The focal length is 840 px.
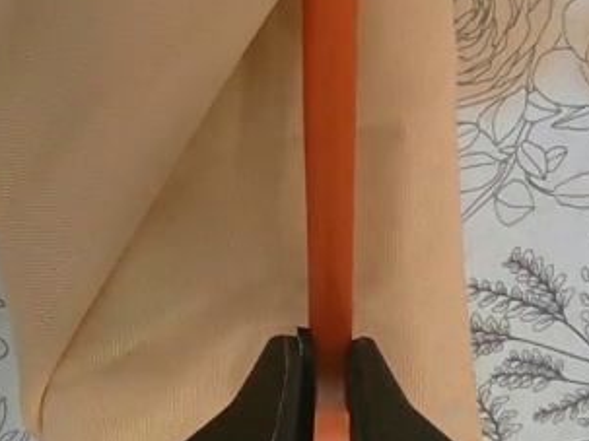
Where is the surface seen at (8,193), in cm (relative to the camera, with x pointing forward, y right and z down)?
(15.1, -5.0, -0.5)

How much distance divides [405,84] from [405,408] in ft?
0.229

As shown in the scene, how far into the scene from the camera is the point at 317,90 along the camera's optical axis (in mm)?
139

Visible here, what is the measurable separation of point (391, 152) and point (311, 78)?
2.6cm

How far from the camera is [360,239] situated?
160mm

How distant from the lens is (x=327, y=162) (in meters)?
0.141

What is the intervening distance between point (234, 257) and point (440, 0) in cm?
6.2

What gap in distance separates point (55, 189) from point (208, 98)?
0.032m

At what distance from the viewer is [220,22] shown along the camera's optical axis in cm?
14.1

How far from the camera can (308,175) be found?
143mm

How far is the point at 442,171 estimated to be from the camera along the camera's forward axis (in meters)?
0.162

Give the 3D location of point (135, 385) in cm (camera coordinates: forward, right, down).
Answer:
(17.1, -3.2, 3.4)

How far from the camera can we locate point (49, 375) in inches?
6.60

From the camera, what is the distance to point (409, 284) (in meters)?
0.166

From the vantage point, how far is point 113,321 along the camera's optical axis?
166 mm

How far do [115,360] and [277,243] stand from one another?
0.040 meters

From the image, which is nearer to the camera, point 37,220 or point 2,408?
point 37,220

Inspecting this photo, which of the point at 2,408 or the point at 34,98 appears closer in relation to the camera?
the point at 34,98

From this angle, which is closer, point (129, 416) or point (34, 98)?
point (34, 98)

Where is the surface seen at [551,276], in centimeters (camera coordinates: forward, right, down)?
(18.0, 5.6, 1.2)

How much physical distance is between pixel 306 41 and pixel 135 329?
6.7 centimetres
